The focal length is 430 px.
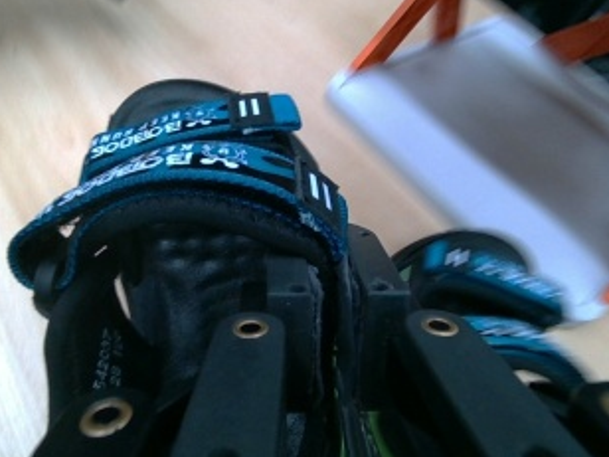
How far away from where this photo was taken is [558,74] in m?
0.419

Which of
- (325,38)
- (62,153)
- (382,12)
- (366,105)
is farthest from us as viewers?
(382,12)

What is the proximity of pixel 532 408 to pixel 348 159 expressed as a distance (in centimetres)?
26.0

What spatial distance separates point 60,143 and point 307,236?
23.1cm

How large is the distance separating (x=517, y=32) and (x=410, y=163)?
9.82 inches

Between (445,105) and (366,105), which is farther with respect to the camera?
(445,105)

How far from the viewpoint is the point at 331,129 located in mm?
318

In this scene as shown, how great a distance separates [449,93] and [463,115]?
0.084 feet

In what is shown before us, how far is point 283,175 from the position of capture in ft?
0.313

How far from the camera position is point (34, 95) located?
10.72 inches

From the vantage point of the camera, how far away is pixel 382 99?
33.7 centimetres

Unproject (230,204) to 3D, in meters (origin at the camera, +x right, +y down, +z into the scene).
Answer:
(-0.016, -0.005, 0.091)

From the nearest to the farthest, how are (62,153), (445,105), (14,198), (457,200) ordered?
(14,198)
(62,153)
(457,200)
(445,105)

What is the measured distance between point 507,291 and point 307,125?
0.589ft

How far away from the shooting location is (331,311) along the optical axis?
0.092 metres

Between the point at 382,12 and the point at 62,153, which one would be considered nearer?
the point at 62,153

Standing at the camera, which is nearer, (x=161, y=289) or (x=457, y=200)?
(x=161, y=289)

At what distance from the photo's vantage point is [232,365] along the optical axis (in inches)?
2.42

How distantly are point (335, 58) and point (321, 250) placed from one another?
0.312 metres

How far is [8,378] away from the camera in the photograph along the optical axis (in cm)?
18.5

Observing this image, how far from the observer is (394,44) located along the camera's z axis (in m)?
0.346

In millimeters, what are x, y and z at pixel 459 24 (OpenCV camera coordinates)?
(141, -186, 398)

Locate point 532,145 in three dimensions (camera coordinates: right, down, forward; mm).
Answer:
(181, -66, 350)
